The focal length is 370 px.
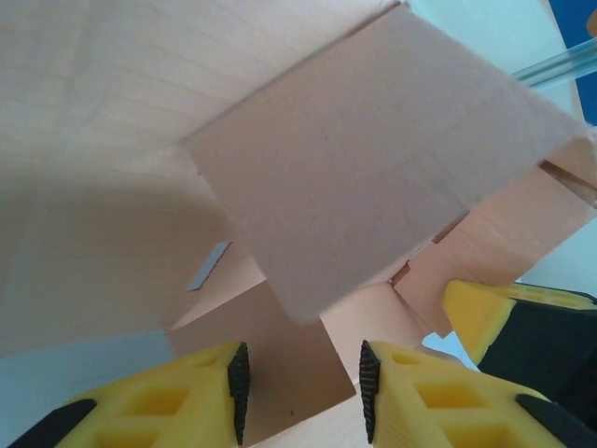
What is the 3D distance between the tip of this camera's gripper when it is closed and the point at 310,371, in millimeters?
5

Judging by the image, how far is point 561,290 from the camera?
0.613 ft

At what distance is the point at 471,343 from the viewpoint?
6.77 inches

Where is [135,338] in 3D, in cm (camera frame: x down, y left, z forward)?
(4.8, 6.8, 15.3)

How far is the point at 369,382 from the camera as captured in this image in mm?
84

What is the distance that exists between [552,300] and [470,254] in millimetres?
40

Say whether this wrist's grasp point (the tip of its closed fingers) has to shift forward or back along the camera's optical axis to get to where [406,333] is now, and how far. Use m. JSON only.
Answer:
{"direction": "forward", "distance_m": 0.105}

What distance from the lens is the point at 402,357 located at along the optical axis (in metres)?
0.081

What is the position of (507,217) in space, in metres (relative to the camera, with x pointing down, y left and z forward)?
(-0.003, -0.099, 0.172)

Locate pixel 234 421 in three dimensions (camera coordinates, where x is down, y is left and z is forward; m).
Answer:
(0.043, 0.014, 0.079)

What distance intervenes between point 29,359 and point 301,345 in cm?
9.9

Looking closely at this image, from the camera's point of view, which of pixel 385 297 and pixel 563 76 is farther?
pixel 563 76

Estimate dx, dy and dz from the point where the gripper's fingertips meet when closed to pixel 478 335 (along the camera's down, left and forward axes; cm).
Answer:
(1.7, -8.2, 7.6)

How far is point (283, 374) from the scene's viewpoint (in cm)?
9.7

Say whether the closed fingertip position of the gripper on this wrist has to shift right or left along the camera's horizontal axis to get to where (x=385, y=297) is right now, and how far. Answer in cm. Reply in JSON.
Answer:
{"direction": "right", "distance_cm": 4.6}

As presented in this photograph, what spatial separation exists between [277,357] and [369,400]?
0.091 feet

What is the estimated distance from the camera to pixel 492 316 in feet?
0.543

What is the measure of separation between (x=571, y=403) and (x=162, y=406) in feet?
0.546

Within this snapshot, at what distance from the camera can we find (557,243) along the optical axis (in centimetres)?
16.4

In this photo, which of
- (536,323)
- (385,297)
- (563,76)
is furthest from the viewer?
(563,76)

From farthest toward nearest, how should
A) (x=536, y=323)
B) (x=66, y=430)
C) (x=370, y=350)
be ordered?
1. (x=536, y=323)
2. (x=370, y=350)
3. (x=66, y=430)

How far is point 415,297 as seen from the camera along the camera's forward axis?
20.5cm

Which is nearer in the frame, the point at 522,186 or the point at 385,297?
the point at 522,186

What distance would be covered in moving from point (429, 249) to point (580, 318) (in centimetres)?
7.1

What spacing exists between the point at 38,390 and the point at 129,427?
9.7 cm

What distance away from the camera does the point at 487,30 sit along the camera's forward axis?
1.878 feet

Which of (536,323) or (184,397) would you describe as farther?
(536,323)
